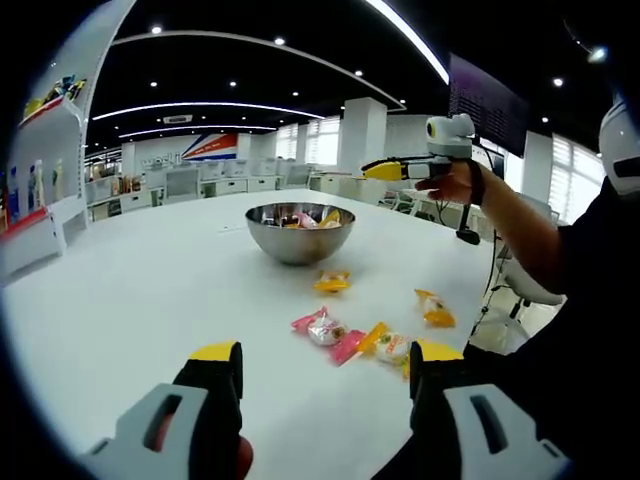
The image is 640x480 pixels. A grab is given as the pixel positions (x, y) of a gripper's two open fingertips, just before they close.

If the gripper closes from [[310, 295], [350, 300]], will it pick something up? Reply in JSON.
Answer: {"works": false, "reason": "slips"}

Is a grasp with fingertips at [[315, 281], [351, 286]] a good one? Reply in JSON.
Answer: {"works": true}

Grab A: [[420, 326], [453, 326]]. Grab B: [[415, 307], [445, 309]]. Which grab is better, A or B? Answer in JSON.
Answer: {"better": "B", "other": "slips"}

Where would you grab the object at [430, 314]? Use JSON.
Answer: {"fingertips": [[406, 321], [448, 307]]}

